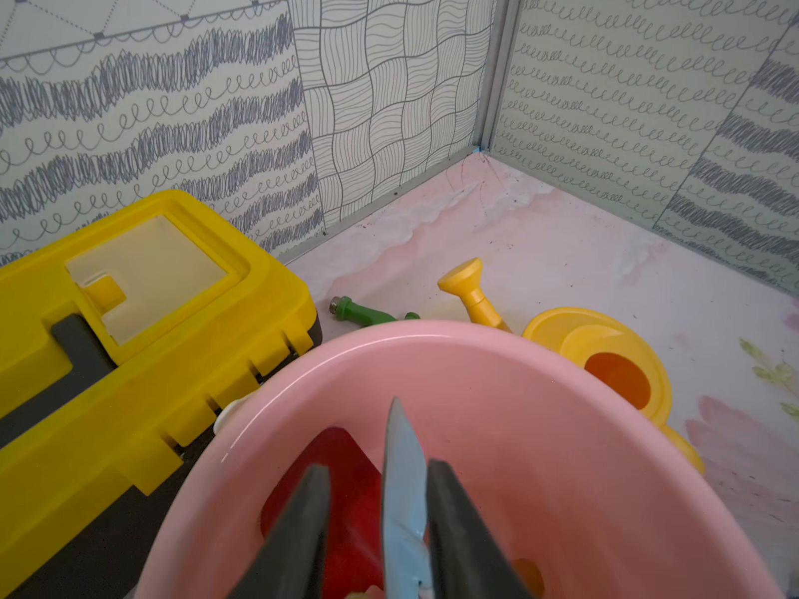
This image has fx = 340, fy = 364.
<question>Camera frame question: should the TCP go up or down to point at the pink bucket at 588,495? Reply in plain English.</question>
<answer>Down, toward the pink bucket at 588,495.</answer>
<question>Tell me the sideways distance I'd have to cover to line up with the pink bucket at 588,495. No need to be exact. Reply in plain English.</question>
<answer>Roughly 11 centimeters to the right for the pink bucket at 588,495.</answer>
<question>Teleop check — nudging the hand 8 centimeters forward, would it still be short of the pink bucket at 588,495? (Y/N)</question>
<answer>N.</answer>
